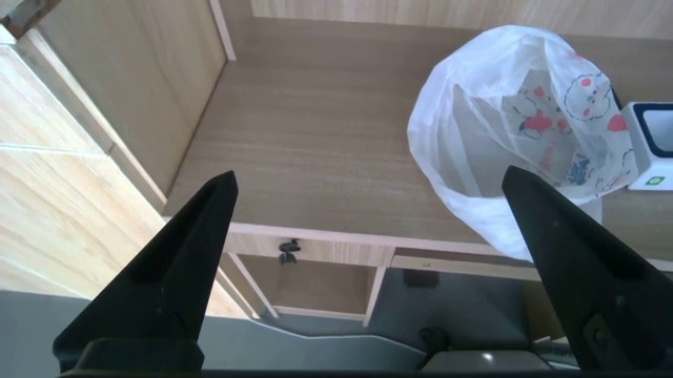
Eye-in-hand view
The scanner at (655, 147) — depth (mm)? 447 millimetres
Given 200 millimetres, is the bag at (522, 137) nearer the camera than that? no
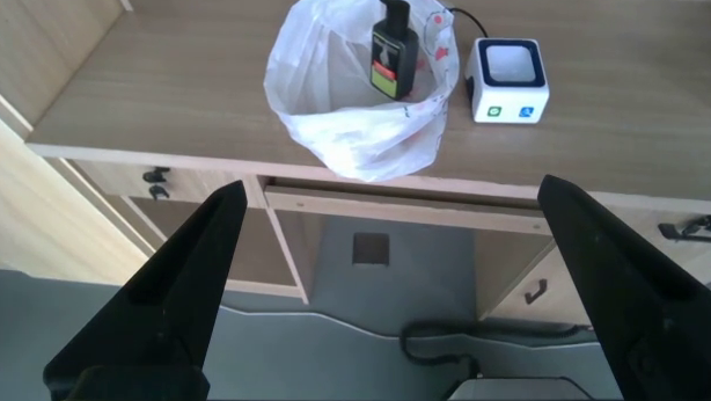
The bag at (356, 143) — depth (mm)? 460 millimetres
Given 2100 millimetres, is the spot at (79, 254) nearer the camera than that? yes
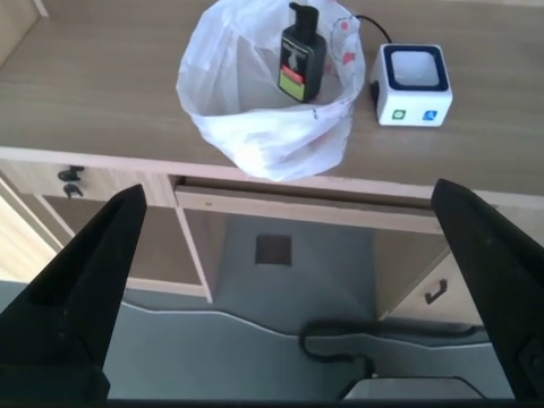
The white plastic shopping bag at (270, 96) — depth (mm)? 589 millimetres
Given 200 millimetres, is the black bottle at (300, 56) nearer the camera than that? no
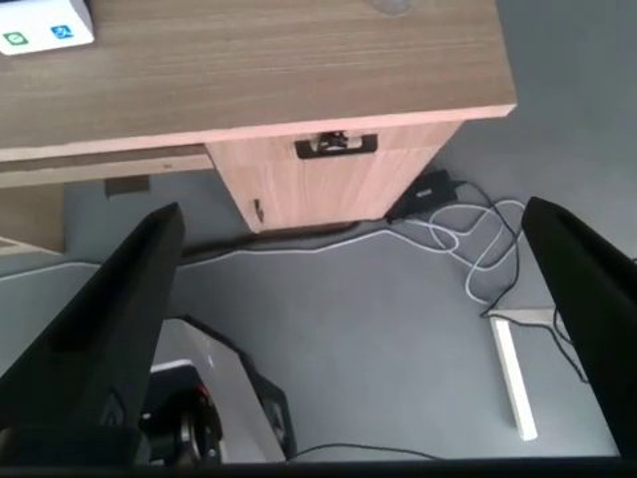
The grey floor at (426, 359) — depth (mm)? 1189 millimetres
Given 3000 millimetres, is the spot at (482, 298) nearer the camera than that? yes
